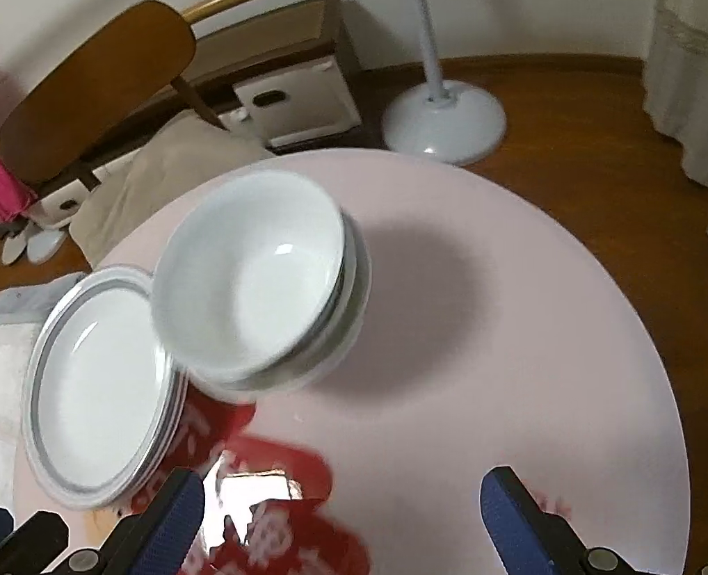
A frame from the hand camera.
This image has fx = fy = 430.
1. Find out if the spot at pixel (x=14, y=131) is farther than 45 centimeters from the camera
Yes
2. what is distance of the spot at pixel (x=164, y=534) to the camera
About 8.1 centimeters
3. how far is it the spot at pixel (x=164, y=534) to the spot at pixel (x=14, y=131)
About 89.0 centimeters
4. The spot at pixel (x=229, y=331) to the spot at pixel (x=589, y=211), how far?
About 106.9 centimeters
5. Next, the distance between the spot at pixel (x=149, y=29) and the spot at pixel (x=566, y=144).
About 110.6 centimeters
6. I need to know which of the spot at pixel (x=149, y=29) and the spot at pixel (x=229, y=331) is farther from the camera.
The spot at pixel (x=149, y=29)
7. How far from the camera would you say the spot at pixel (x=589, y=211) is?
About 101.0 centimeters
